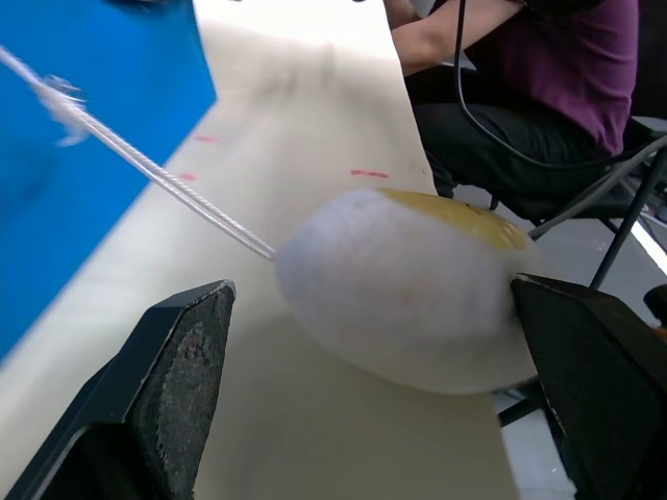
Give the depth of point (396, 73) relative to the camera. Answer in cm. 35.0cm
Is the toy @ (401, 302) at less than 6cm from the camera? no
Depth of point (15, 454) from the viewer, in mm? 95mm
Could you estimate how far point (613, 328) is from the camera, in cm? 6.8cm
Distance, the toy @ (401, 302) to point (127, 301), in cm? 9.3cm
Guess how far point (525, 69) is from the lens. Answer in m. 0.859m
